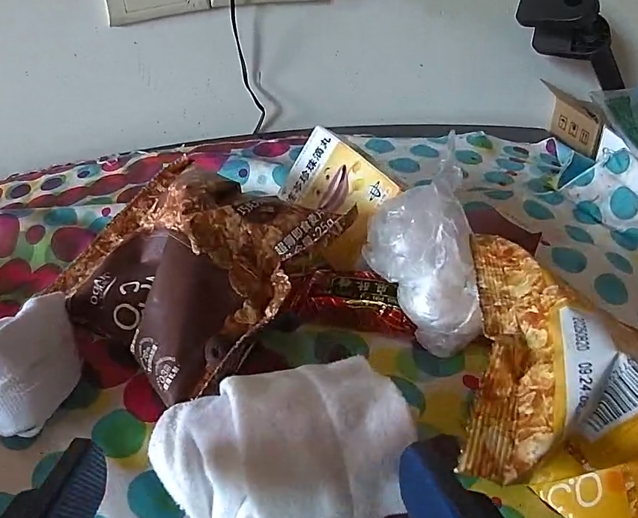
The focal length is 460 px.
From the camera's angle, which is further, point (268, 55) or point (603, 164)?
point (268, 55)

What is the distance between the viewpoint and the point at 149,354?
160mm

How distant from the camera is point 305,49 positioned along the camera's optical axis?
1.220 ft

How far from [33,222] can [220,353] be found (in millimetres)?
186

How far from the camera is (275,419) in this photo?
0.116 meters

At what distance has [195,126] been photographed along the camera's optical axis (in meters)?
0.395

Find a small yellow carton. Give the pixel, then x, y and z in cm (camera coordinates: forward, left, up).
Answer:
(335, 183), at (24.1, -0.9, 4.0)

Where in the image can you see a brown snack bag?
[177,295]

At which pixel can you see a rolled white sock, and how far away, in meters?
[290, 452], 0.113 meters

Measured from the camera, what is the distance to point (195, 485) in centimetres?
11.0

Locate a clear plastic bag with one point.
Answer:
(424,257)

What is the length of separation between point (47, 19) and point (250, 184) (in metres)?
0.235

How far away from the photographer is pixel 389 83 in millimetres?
404

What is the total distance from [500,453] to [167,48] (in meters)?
0.372

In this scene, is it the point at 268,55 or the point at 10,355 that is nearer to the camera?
the point at 10,355

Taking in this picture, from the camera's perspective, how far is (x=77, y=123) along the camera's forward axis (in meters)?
0.364

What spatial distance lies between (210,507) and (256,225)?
0.106 meters

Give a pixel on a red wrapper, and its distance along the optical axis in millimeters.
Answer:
[350, 302], 203 millimeters

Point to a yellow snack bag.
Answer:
[597, 422]

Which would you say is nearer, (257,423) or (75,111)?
(257,423)

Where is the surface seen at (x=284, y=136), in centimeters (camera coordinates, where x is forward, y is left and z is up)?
(39.0, 2.7, 10.7)

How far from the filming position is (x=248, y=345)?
168 millimetres

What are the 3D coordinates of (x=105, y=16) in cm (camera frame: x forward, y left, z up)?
(31.5, 16.6, 20.9)
